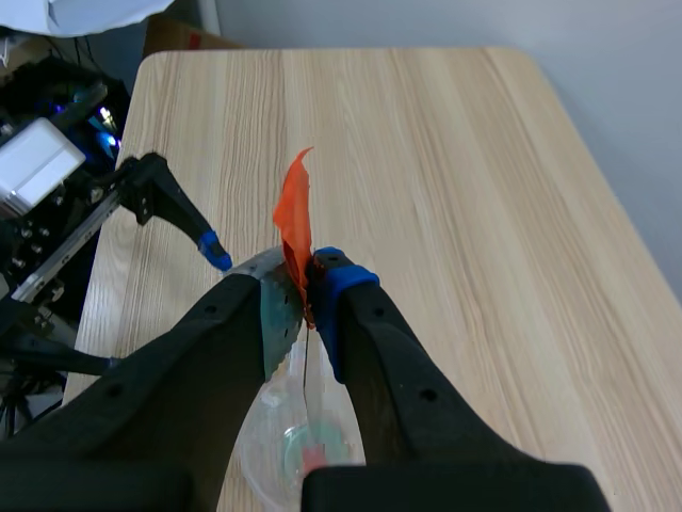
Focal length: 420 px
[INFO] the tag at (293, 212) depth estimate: 0.110 meters
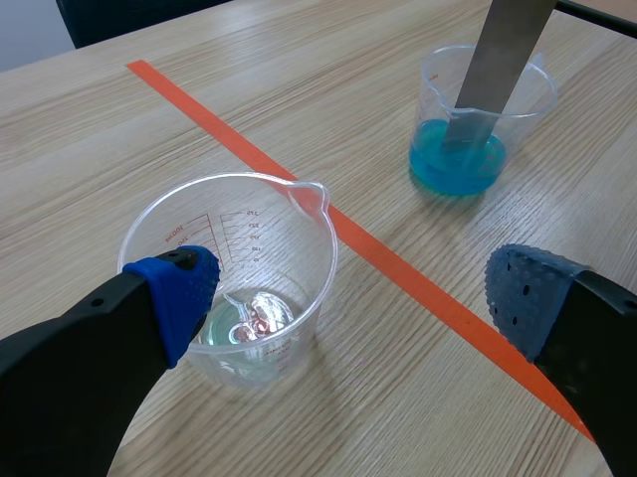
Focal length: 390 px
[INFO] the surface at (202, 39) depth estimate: 0.455 meters
